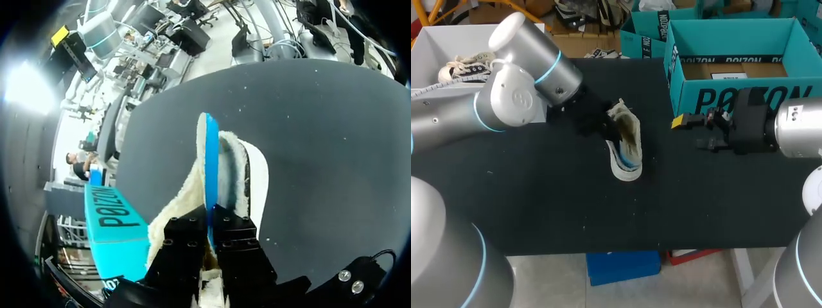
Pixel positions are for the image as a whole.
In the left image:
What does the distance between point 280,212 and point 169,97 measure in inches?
14.18

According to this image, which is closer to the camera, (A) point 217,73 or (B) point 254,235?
(B) point 254,235

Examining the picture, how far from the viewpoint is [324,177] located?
111 mm

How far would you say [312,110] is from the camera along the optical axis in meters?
0.13

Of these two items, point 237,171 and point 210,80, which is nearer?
point 237,171

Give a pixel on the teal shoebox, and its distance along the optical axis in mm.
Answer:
[109, 225], 206 mm

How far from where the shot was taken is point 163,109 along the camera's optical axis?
34.1cm

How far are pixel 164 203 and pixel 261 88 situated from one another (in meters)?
0.28

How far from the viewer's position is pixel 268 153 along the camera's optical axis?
0.16 metres

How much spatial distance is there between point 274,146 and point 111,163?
1.32 m

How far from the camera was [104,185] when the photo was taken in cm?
96.9

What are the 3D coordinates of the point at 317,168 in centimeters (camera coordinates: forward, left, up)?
(11.9, -12.4, -1.1)

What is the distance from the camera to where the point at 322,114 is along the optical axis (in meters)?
0.12

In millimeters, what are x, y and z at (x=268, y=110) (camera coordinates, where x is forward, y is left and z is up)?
(169, -82, 67)

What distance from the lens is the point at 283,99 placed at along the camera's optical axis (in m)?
0.16

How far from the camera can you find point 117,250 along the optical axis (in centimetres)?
17.0

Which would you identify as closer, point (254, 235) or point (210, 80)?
point (254, 235)

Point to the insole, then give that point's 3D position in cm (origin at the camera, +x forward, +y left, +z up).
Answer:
(209, 160), at (11.1, 0.0, -0.2)

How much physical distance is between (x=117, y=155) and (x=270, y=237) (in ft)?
4.14
